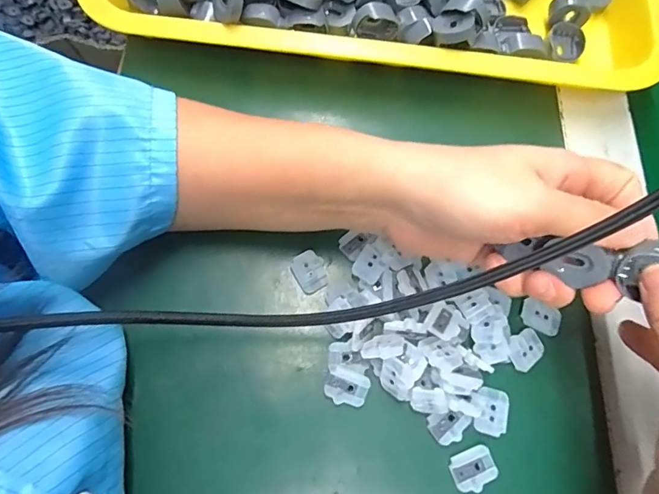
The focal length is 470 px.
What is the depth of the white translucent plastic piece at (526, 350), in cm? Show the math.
Edges: (526, 327), (525, 373)
Physical size ≈ 2.4 cm
Apparent size = √((526 - 525)² + (373 - 327)²) = 46 px
Depth = focal length · physical size / apparent size = 470 · 2.4 / 46 = 24.5 cm
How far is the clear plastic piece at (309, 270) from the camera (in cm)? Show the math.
Edges: (299, 253), (319, 291)
Physical size ≈ 2.4 cm
Apparent size = √((319 - 299)² + (291 - 253)²) = 43 px
Depth = focal length · physical size / apparent size = 470 · 2.4 / 43 = 26.2 cm
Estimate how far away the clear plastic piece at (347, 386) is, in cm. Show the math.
Edges: (324, 386), (370, 386)
Physical size ≈ 2.4 cm
Apparent size = 370 - 324 = 46 px
Depth = focal length · physical size / apparent size = 470 · 2.4 / 46 = 24.5 cm
